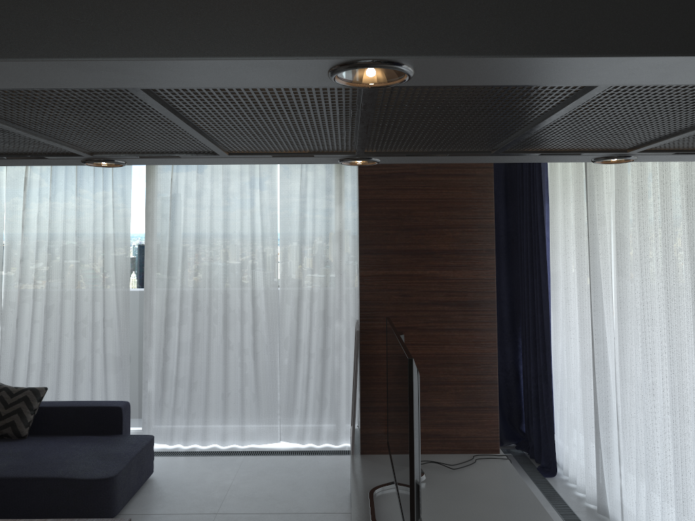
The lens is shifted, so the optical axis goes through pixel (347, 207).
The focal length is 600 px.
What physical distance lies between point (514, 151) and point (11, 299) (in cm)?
554

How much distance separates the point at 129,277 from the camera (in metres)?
5.19

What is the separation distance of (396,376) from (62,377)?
12.1 ft

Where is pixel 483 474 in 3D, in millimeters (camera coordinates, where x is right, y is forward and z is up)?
(705, 3105, -1386)

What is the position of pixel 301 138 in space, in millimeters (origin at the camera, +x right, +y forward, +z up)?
(-47, 620, 71)

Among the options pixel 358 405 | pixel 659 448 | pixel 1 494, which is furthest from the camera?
pixel 358 405

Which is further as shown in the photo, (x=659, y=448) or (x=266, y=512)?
(x=266, y=512)

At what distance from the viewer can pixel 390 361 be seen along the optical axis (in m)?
3.06

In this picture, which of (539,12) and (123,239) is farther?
(123,239)

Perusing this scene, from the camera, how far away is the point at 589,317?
3.93m

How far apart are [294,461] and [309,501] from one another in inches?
29.7

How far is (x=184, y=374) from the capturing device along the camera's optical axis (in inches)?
202

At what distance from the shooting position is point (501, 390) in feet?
16.8

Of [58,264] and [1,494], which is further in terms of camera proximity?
[58,264]

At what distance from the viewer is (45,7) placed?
1.13 feet

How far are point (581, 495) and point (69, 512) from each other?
129 inches

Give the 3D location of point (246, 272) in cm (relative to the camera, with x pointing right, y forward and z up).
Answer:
(-87, 517, -56)

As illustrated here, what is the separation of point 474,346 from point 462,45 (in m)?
3.30

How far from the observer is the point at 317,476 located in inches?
173

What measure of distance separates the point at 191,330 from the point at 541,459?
2989 mm

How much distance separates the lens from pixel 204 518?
3.73 metres

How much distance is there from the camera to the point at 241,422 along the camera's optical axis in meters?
5.05

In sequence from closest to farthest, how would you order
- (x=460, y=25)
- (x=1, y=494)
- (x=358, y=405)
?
(x=460, y=25)
(x=1, y=494)
(x=358, y=405)
